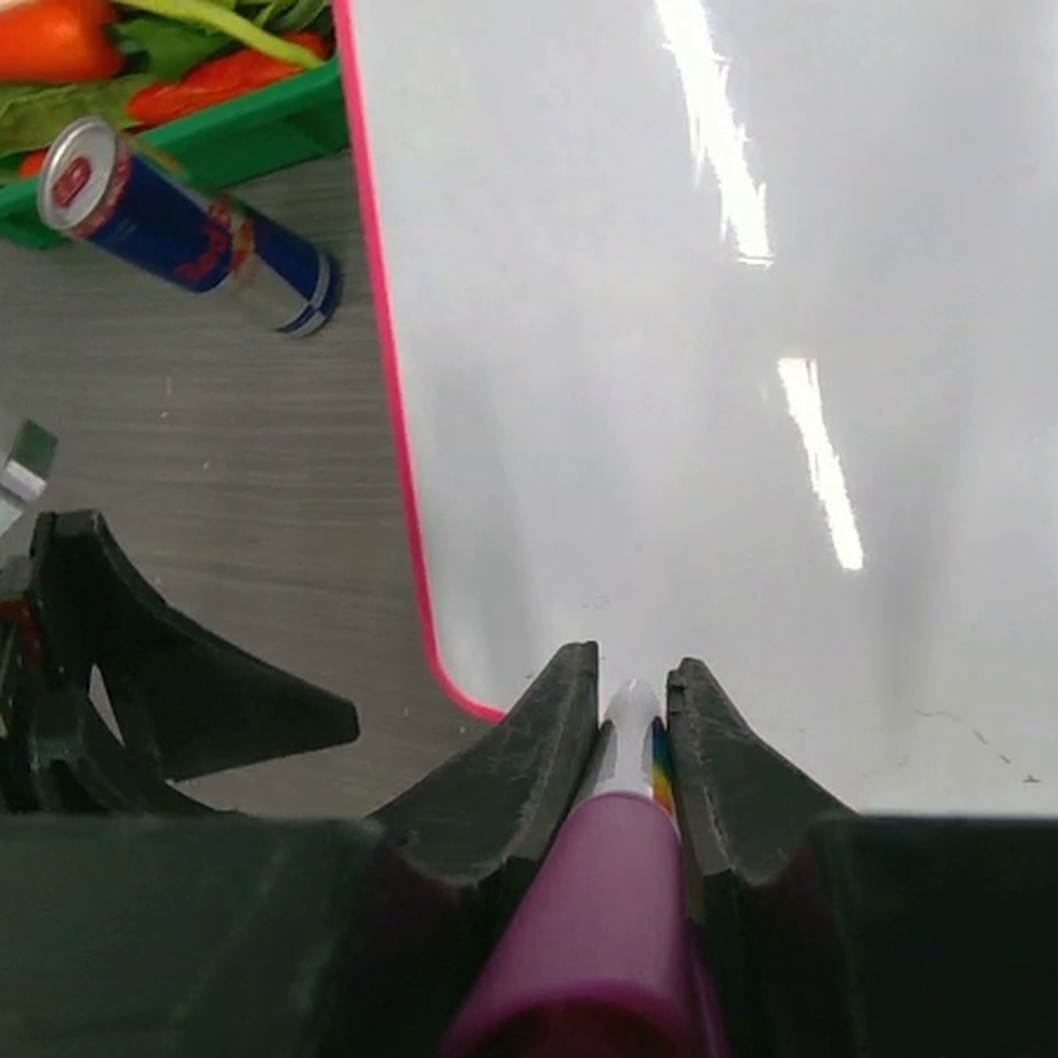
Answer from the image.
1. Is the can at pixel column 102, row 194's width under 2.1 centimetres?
no
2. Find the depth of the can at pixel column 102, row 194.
approx. 38.7 centimetres
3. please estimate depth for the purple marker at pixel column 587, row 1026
approx. 5.7 centimetres
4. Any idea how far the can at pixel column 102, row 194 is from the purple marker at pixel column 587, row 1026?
approx. 44.2 centimetres
